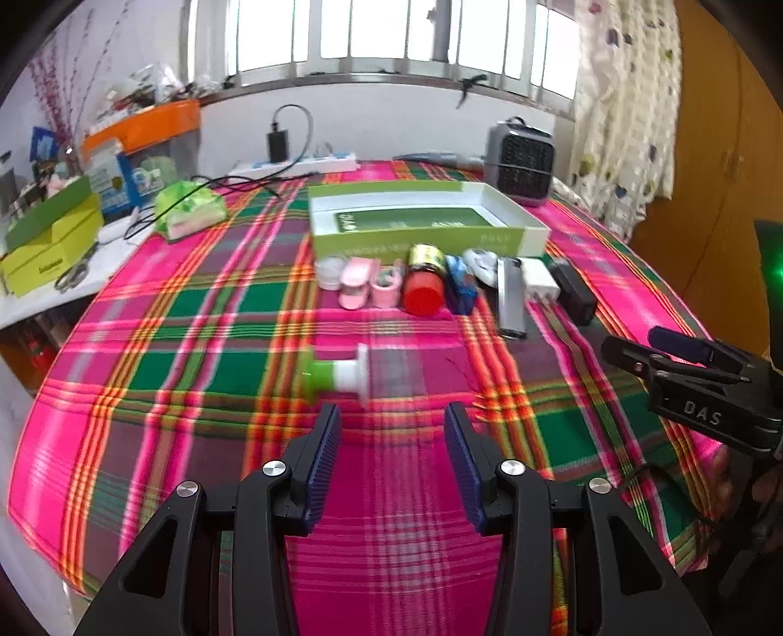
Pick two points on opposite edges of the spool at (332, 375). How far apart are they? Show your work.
True size ≈ 3.4 cm
Endpoints: (299, 375), (368, 375)
Apparent size = 368 - 299 = 69 px
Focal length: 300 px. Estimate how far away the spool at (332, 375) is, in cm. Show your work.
Distance from the camera = focal length × true size / apparent size = 300 × 3.4 / 69 = 14.8 cm
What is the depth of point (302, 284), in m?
0.237
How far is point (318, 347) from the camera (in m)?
0.189
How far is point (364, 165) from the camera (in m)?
0.549
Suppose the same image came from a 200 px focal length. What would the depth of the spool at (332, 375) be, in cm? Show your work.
Distance from the camera = focal length × true size / apparent size = 200 × 3.4 / 69 = 9.9 cm
